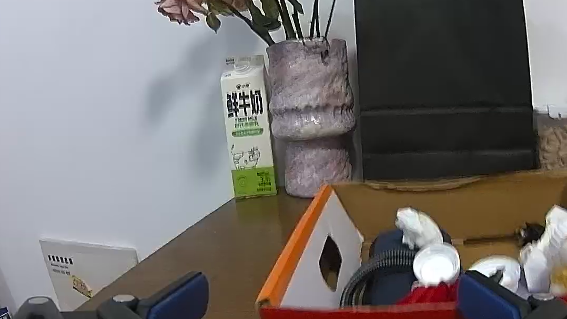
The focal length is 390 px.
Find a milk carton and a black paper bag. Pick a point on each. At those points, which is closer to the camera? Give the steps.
Milk carton: pixel (248, 130), depth ≈ 63.5 cm
Black paper bag: pixel (443, 77), depth ≈ 54.4 cm
Compare the depths: 54.4 < 63.5
Closer to the camera: black paper bag
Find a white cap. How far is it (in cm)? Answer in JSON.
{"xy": [437, 261], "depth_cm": 24.6}
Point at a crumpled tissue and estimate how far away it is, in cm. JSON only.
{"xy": [416, 225], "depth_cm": 30.0}
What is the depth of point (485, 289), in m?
0.120
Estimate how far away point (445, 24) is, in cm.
53.0
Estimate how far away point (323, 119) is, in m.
0.584
